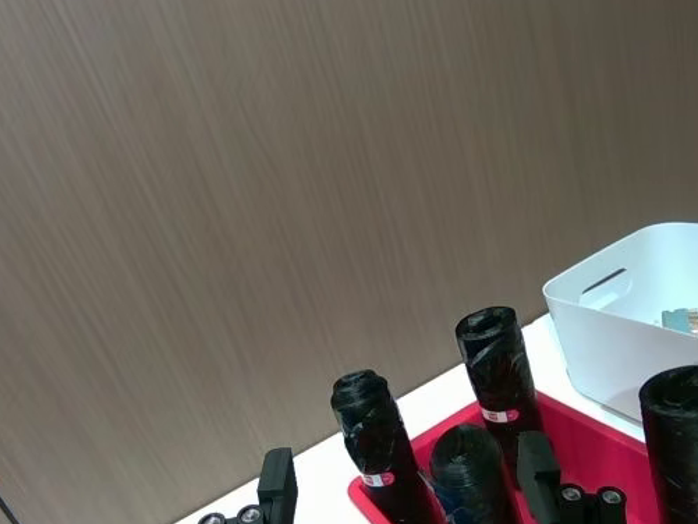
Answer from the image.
Query: From point <488, 413>, how far is the white box near <605, 317>? Report lengths in cm. Tell me briefly.
Result: About 13.3 centimeters apart.
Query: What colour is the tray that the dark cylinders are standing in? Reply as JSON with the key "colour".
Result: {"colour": "red"}
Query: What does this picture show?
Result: It shows a robot gripper's view of black wrapped cylinders in a red tray, next to a white bin and in front of a wood-grained panel.
Query: Is it point <488, 413> or point <346, 59> that's closer to the camera? Answer in a sentence.
Result: That would be point <488, 413>.
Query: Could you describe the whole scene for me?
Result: A tilted view shows a white surface in front of a brownish, wood-grained panel that fills most of the picture. On the surface, several shiny black cylindrical objects stand in or around a red tray, with a white plastic bin behind them at the right. Two black gripper fingers poke in from the bottom edge.
Query: Tell me the distance from the camera to point <394, 205>. Report lengths in cm. Answer in a sentence.
Result: It's roughly 59.9 centimeters from the lens.
